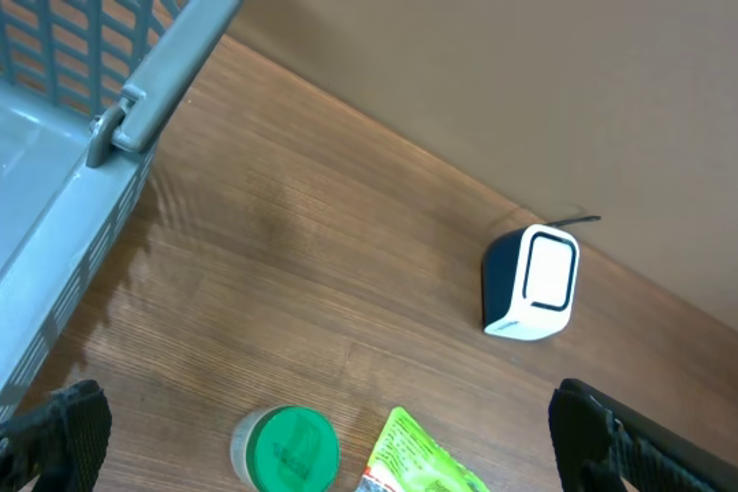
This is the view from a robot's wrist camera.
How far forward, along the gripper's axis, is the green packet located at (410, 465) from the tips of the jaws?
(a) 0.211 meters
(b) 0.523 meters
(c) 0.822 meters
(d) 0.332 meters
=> a
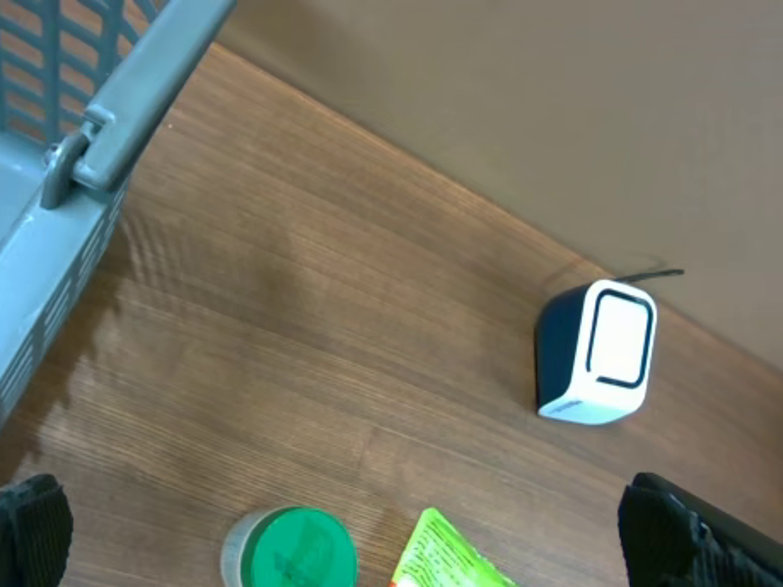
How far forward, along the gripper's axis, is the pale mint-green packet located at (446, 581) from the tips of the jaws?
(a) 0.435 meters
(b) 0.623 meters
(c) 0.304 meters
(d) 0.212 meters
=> d
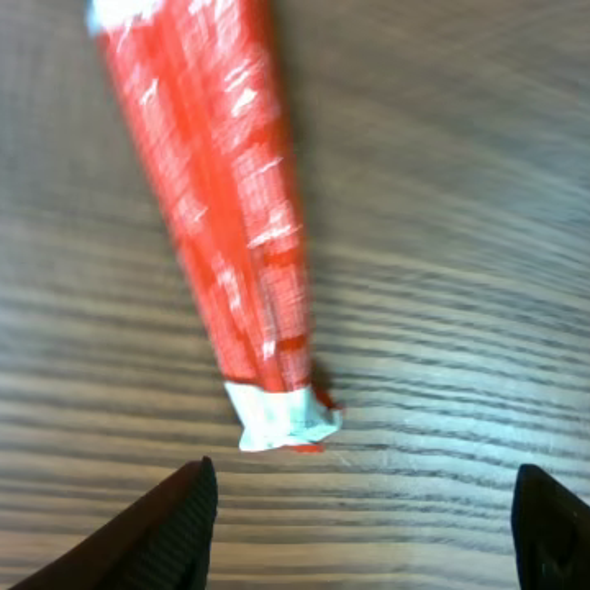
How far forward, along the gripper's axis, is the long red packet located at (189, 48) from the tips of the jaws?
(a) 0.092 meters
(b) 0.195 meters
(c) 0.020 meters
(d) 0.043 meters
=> d
